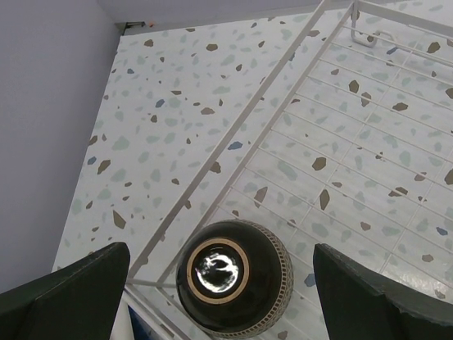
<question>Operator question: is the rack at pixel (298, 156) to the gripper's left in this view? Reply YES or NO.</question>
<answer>NO</answer>
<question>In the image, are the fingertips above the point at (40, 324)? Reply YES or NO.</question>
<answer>YES.</answer>
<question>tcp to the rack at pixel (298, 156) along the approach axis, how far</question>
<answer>217 mm more.</answer>
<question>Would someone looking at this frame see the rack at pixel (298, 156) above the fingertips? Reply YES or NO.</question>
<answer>YES.</answer>
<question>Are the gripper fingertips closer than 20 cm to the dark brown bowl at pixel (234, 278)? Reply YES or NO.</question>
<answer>YES</answer>
